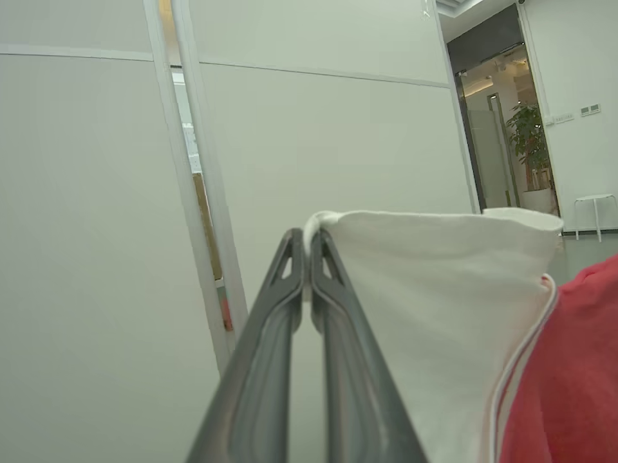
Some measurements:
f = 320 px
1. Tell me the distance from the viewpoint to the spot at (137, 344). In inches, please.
Around 23.4 inches.
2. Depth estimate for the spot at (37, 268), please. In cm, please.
It's 51.2 centimetres away.
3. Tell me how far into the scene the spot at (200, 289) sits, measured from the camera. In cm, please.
The depth is 66.5 centimetres.
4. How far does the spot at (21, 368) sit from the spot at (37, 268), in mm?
Best guess: 170 millimetres.
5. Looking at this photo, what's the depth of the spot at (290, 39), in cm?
Close to 79.2 centimetres.
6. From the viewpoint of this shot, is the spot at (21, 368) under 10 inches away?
no
